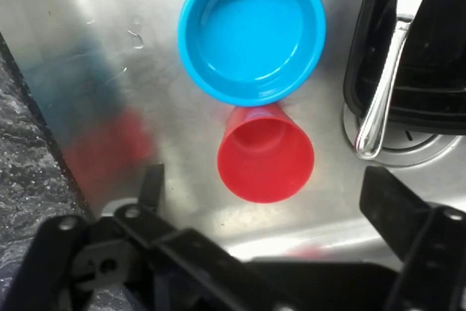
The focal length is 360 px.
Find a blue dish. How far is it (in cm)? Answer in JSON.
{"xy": [252, 23], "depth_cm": 32.0}
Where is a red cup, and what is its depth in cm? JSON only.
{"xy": [265, 151], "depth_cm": 35.5}
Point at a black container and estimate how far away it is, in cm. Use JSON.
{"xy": [455, 100], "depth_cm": 32.2}
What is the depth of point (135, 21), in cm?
33.0
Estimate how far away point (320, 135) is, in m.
0.36
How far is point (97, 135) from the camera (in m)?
0.32
